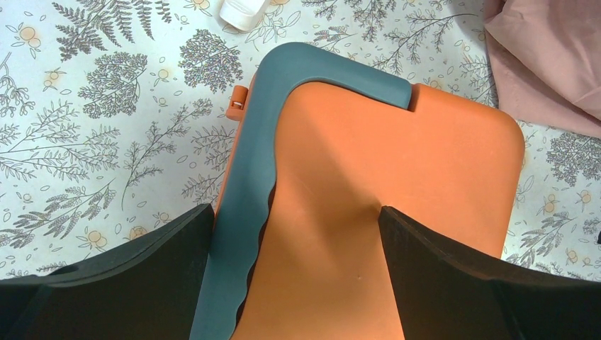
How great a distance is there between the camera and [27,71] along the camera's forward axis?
0.896ft

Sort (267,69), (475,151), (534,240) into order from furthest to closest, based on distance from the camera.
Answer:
(534,240), (475,151), (267,69)

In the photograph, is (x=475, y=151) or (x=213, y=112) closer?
(x=475, y=151)

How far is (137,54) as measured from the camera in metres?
0.285

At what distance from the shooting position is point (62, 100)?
27.6cm

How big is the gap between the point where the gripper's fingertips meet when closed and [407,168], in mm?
59

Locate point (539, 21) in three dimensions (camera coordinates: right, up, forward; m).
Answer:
(0.215, 0.138, 0.273)

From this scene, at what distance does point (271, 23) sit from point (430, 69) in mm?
173

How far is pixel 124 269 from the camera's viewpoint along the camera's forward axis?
7.4cm

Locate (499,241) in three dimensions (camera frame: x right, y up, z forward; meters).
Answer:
(0.105, -0.037, 0.161)

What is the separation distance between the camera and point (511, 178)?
161 mm

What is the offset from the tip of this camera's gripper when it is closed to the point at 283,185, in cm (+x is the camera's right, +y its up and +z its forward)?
(-0.7, 1.3, -0.8)

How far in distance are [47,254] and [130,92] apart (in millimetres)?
165

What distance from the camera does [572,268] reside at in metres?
0.338

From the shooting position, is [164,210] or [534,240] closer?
[164,210]

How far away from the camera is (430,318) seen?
9.2cm

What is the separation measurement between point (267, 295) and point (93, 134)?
24.2cm

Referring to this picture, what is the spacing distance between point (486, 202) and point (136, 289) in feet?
0.530

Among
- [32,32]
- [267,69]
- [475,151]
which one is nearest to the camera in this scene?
[267,69]

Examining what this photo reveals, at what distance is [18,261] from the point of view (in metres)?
0.269

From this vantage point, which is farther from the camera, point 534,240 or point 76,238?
point 534,240

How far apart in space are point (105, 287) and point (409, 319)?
0.096 meters

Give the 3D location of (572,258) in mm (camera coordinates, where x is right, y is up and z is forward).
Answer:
(303, -96, 338)

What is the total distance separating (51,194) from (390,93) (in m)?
0.304

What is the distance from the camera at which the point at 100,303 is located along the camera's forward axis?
2.56 inches

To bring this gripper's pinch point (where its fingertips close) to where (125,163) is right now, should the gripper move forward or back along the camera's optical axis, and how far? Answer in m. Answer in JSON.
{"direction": "forward", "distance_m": 0.132}

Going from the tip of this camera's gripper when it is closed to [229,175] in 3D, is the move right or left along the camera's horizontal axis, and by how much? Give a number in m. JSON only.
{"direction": "left", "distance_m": 0.031}
